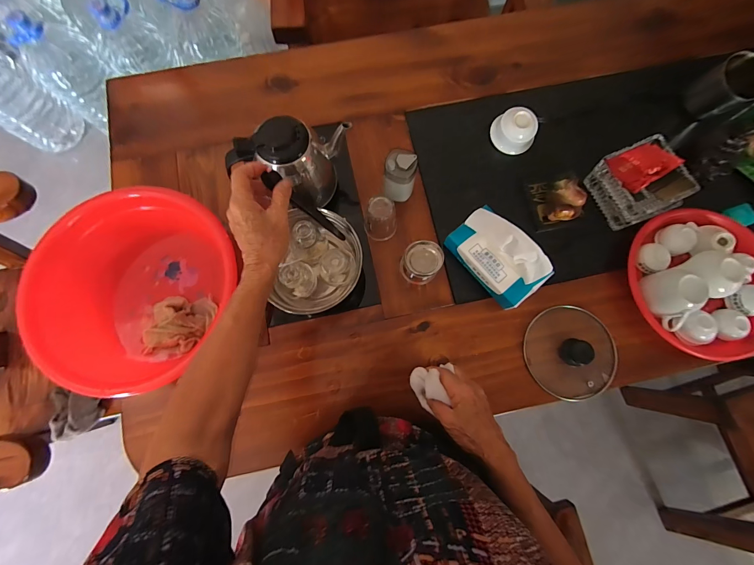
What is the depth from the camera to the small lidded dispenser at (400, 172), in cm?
56.0
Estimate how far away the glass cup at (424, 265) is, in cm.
53.7
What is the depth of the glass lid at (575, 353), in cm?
52.0
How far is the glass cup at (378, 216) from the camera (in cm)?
54.5
